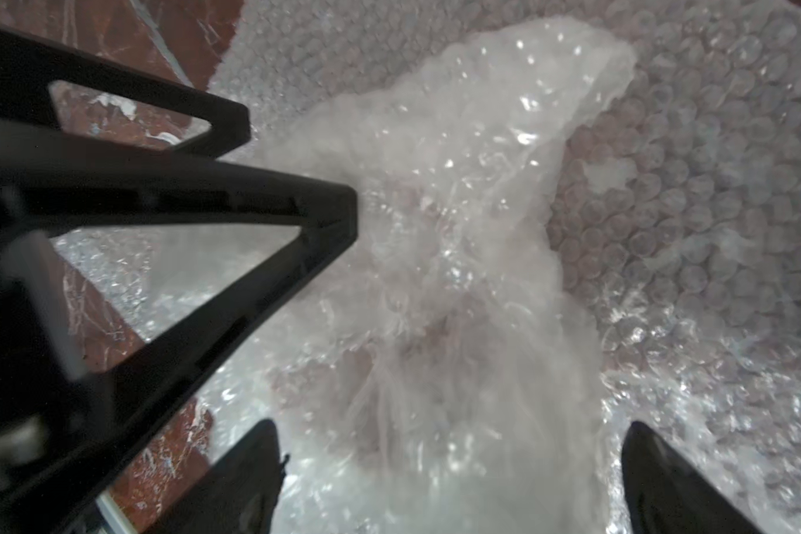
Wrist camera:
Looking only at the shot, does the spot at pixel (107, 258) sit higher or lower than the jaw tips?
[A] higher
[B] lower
A

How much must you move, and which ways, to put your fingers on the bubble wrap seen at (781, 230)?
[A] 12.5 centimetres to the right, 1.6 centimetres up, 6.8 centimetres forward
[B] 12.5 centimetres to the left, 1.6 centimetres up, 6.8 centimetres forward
A

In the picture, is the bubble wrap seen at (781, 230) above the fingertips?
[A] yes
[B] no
A

